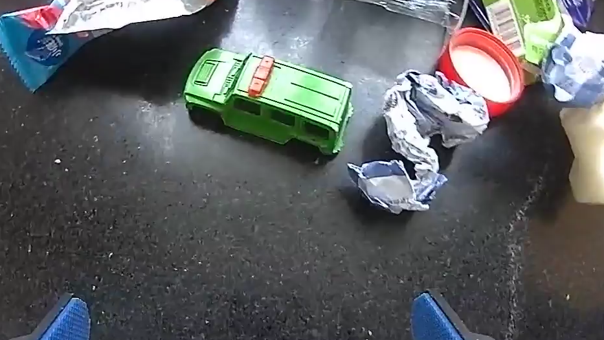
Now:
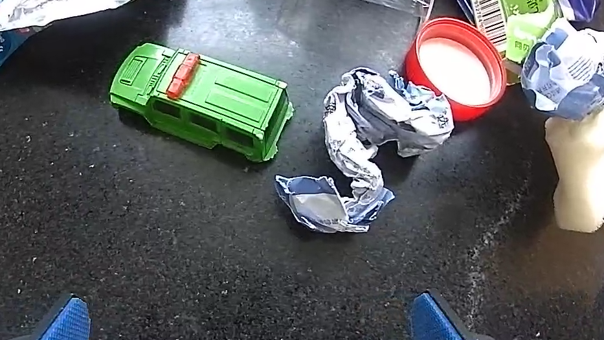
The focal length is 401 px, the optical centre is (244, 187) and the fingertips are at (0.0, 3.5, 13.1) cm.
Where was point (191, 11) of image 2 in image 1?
[246, 22]
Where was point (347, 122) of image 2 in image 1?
[408, 115]
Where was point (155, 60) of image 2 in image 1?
[227, 63]
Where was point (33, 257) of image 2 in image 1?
[109, 253]
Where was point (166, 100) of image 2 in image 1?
[247, 98]
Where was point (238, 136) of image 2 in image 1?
[315, 129]
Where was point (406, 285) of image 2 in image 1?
[459, 257]
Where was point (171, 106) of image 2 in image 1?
[252, 103]
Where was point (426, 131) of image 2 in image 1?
[470, 122]
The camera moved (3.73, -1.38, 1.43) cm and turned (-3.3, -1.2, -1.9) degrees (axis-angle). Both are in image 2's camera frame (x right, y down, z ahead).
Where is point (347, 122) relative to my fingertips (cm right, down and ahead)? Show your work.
Same point in image 1: (408, 115)
Lens distortion: too large to triangulate
Depth by eye ~ 14.1 cm
Right of the camera = (x - centre x) * depth / focal length = (347 - 244) * 14.1 / 401 = 3.6 cm
Down from the camera = (y - centre y) * depth / focal length = (122 - 187) * 14.1 / 401 = -2.3 cm
Offset = (right, down, depth) - fingertips = (3.6, -2.3, 14.1) - (0.0, 3.5, 13.1) = (3.6, -5.8, 1.0) cm
Between the fingers? no
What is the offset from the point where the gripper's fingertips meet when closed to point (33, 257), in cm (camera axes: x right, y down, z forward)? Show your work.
Same point in image 1: (109, 253)
Lens distortion: too large to triangulate
Depth by eye ~ 16.2 cm
Right of the camera ~ -9.5 cm
Down from the camera ~ 3.2 cm
Offset = (right, down, depth) - fingertips = (-9.5, 3.2, 16.2) - (0.0, 3.5, 13.1) = (-9.5, -0.3, 3.1) cm
Between the fingers? no
